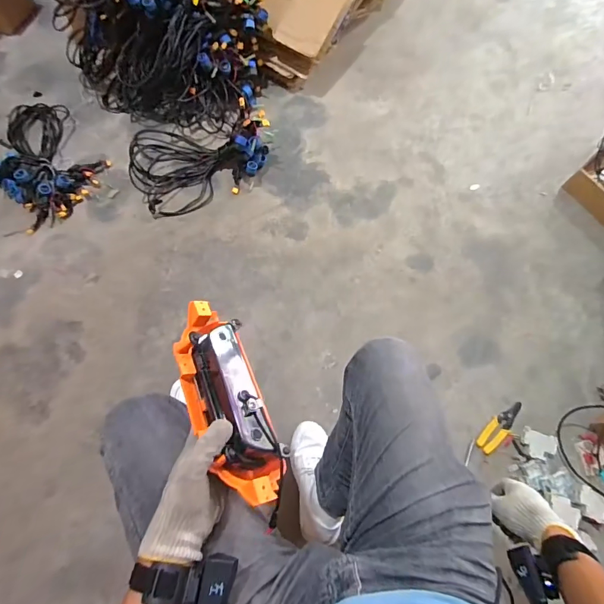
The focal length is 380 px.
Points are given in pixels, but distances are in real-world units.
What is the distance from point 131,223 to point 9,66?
826 mm

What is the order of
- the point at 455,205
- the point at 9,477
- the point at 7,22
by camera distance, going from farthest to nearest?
the point at 7,22
the point at 455,205
the point at 9,477

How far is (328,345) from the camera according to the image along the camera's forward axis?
3.296 feet

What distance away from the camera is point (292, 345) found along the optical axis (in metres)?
1.007

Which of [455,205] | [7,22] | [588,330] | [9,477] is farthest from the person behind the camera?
[7,22]

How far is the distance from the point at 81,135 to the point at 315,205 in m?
0.797

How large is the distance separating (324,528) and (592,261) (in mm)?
1016

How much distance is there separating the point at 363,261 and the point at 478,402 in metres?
0.472

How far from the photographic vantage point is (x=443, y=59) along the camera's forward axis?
50.59 inches

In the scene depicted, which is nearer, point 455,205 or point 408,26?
point 455,205

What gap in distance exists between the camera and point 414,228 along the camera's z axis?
3.658ft

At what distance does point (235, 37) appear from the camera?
111.7cm

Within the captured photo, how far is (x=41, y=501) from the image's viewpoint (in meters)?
0.913

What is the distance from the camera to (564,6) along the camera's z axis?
1.401 m

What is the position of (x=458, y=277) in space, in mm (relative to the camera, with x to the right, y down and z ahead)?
(440, -69, 1081)

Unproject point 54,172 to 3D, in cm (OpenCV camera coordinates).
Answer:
(-71.8, -37.5, 111.5)

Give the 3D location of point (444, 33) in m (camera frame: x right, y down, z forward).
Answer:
(0.505, -0.949, 1.368)

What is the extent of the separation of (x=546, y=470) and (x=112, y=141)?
154.4cm

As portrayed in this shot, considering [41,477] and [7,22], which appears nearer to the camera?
[41,477]

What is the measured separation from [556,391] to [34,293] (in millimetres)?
1416

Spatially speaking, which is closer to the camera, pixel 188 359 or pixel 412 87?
pixel 188 359

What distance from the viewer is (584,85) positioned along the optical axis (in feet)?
4.129

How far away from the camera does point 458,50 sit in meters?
1.314
